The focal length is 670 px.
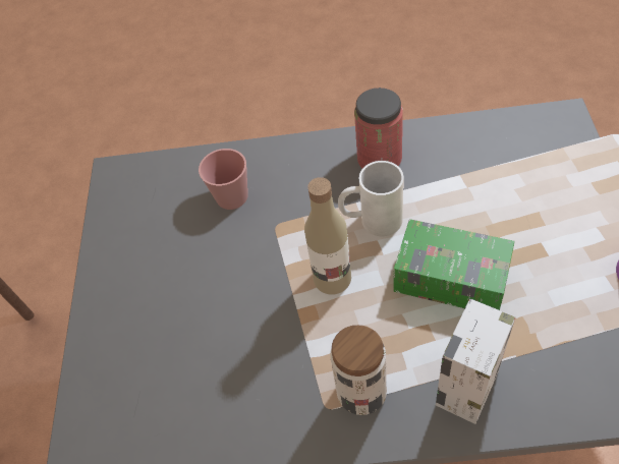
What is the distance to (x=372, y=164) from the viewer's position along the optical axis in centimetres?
103.6

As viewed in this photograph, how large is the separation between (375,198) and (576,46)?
1.566 m

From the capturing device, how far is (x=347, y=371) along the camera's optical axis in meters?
0.809

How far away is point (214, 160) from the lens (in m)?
1.134

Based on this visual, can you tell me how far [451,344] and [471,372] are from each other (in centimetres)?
4.0

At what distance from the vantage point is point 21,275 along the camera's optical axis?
75.78 inches

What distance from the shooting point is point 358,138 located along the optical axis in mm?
1113

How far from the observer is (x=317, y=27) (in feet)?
7.948

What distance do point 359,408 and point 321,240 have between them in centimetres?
23.2

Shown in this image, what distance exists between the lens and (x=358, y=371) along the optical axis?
0.805 m

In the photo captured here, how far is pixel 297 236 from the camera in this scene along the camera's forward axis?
1106 millimetres

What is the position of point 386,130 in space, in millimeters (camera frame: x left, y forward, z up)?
(-123, 1070, 162)

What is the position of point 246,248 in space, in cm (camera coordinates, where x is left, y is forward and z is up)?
(10.3, 110.3, -2.8)

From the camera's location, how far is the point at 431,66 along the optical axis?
7.371ft

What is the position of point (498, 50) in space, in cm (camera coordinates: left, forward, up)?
(-64.0, 225.9, 61.5)

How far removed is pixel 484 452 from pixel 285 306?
0.354m

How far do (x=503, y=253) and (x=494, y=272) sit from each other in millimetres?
35
